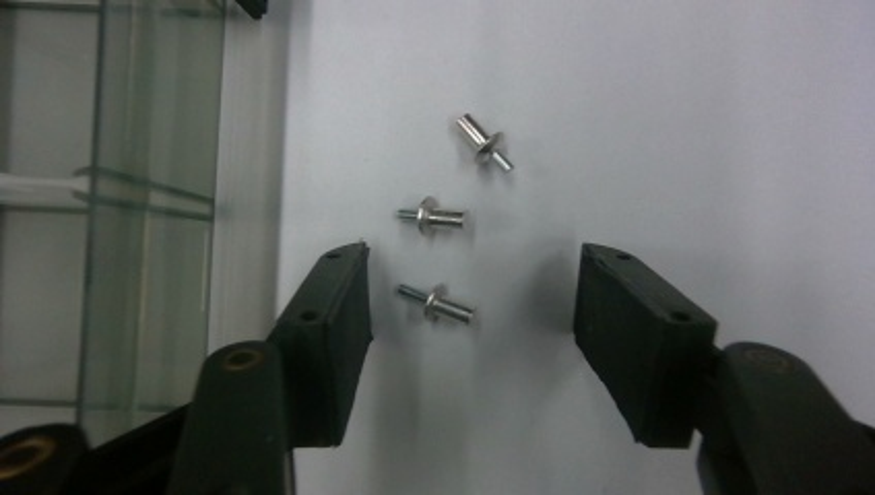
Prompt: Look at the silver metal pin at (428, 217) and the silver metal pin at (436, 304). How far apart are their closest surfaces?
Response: About 13 mm.

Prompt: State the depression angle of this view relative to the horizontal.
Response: About 89 deg.

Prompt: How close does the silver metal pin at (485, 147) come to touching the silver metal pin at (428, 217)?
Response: About 13 mm.

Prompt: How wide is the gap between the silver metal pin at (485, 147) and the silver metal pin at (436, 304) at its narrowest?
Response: About 30 mm.

